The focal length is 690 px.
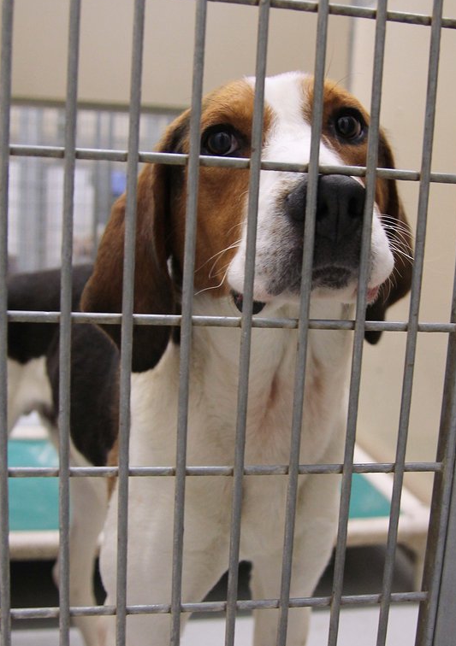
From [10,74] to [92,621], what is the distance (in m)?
1.55

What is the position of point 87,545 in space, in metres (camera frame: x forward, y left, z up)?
(1.87, 0.38, -0.60)

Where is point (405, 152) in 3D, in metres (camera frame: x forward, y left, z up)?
(2.36, -0.61, 0.58)

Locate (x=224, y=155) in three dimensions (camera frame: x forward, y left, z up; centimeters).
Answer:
(109, 1, 26)

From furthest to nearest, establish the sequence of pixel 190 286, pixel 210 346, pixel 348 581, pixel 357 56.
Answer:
pixel 357 56 → pixel 348 581 → pixel 210 346 → pixel 190 286

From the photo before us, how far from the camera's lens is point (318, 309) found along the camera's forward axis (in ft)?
3.68

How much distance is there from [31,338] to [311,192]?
1.19 m

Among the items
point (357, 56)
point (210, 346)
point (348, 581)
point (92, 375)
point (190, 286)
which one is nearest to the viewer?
point (190, 286)

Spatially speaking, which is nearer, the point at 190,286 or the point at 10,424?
the point at 190,286

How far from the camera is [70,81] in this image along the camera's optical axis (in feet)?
2.01

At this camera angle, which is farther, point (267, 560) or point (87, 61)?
point (87, 61)

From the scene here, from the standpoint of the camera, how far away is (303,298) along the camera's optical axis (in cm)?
70

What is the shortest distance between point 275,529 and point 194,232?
25.4 inches

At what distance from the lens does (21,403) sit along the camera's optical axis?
1770 mm

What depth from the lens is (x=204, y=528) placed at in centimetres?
111

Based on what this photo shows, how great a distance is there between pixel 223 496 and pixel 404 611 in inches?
43.8

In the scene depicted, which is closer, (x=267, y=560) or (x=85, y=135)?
(x=267, y=560)

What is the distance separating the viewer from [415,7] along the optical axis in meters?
2.35

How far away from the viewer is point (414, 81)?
7.56 feet

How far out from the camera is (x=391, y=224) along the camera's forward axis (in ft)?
3.86

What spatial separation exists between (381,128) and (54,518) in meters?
1.74

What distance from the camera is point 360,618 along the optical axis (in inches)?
78.1

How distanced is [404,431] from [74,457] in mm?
1152
